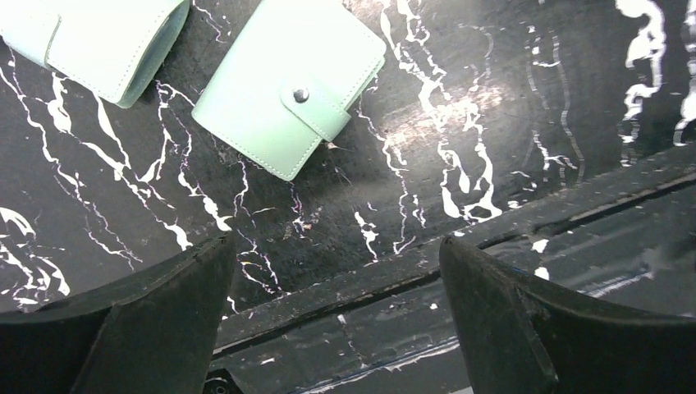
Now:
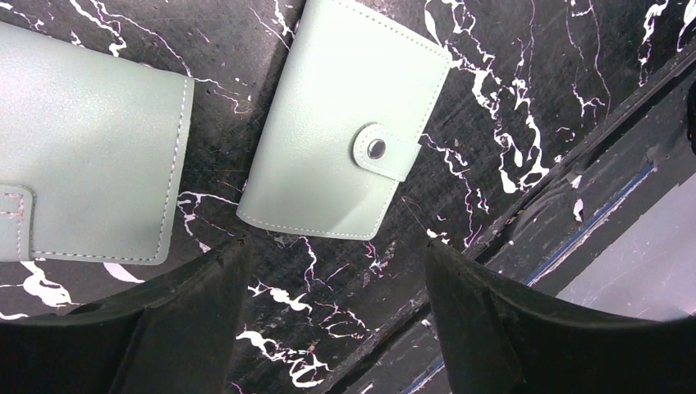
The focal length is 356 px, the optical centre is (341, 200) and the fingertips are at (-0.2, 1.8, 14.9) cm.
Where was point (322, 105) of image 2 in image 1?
[265, 45]
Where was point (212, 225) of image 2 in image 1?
[176, 118]
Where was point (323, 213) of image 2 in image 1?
[248, 133]
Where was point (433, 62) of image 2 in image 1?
[368, 47]
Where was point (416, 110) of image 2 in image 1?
[345, 80]
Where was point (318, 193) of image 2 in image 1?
[248, 114]
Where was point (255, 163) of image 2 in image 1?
[212, 78]
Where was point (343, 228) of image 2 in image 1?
[263, 155]
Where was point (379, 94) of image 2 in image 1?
[313, 54]
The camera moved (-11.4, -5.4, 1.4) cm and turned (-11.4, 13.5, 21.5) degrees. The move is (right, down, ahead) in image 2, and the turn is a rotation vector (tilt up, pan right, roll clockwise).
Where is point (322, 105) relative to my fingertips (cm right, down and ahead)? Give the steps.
Match in image 1: (265, 45)
Lens distortion: small
Without the rotation = (265, 45) rotated by (11.4, -13.5, -21.5) degrees = (76, -3)
Disparity in x = 76 - 322 = -246 px
Pixels from centre = 76 - 341 = -265 px
Depth = (focal length * move right - pixels from centre * move ahead) / disparity = (356 * (-11.4) - (-265) * 1.4) / (-246) = (-4058.4 - (-371)) / (-246) = -3687.4 / (-246) = 15.0 cm
Right of the camera = (x - centre x) * depth / focal length = (322 - 341) * 15.0 / 356 = -0.8 cm
Down from the camera = (y - centre y) * depth / focal length = (105 - 200) * 15.0 / 356 = -4.0 cm
Offset = (right, down, depth) - fingertips = (-0.8, -4.0, 15.0) - (-0.2, 1.8, 14.9) = (-0.6, -5.8, 0.1) cm
Between the fingers? no
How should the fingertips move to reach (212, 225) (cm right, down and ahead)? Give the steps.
Match in image 1: (176, 118)
Lens distortion: small
Without the rotation = (176, 118) rotated by (11.4, -13.5, -21.5) degrees = (8, 121)
Disparity in x = 8 - 212 = -204 px
Pixels from centre = 8 - 341 = -333 px
Depth = (focal length * move right - pixels from centre * move ahead) / disparity = (356 * (-11.4) - (-333) * 1.4) / (-204) = (-4058.4 - (-466.2)) / (-204) = -3592.2 / (-204) = 17.6 cm
Right of the camera = (x - centre x) * depth / focal length = (212 - 341) * 17.6 / 356 = -6.4 cm
Down from the camera = (y - centre y) * depth / focal length = (225 - 200) * 17.6 / 356 = 1.2 cm
Offset = (right, down, depth) - fingertips = (-6.4, 1.2, 17.6) - (-0.2, 1.8, 14.9) = (-6.2, -0.6, 2.7) cm
Between the fingers? no
